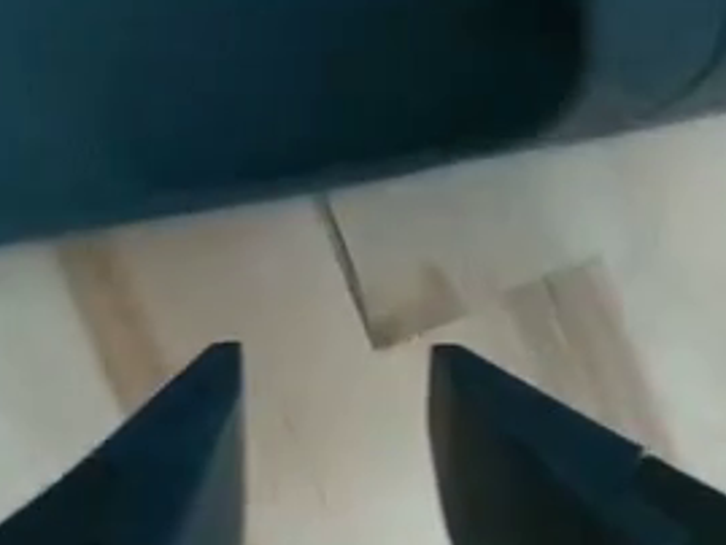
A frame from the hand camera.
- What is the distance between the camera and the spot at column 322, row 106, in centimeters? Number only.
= 14.3
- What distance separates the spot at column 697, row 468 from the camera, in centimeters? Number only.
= 16.6
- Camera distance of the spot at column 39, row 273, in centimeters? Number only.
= 14.3
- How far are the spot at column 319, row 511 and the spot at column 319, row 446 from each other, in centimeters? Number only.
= 1.1
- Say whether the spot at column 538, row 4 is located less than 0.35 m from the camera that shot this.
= yes
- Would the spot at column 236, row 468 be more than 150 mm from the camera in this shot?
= no
